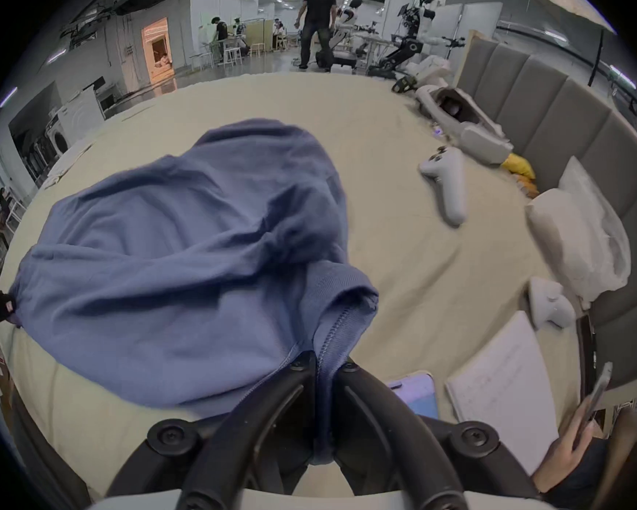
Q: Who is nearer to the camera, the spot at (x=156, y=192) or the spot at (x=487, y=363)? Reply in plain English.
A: Between the spot at (x=156, y=192) and the spot at (x=487, y=363), the one that comes first in depth is the spot at (x=487, y=363).
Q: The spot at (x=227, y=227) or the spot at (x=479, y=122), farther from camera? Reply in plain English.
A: Between the spot at (x=227, y=227) and the spot at (x=479, y=122), the object deeper in the scene is the spot at (x=479, y=122).
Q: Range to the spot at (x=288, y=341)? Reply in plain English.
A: From the lens, the spot at (x=288, y=341) is about 12.4cm away.
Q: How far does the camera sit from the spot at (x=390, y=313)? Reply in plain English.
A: Judging by eye, the spot at (x=390, y=313) is 15.5cm from the camera.
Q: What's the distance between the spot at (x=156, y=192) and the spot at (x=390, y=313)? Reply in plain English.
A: Straight-line distance, the spot at (x=156, y=192) to the spot at (x=390, y=313): 25.6cm.
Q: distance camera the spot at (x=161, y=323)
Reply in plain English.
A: The spot at (x=161, y=323) has a depth from the camera of 12.1cm.
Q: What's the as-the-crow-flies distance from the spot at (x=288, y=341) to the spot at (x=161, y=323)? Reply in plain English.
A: As the crow flies, the spot at (x=288, y=341) to the spot at (x=161, y=323) is 9.8cm.
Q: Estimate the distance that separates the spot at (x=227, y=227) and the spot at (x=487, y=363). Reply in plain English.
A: The vector from the spot at (x=227, y=227) to the spot at (x=487, y=363) has a length of 26.2cm.
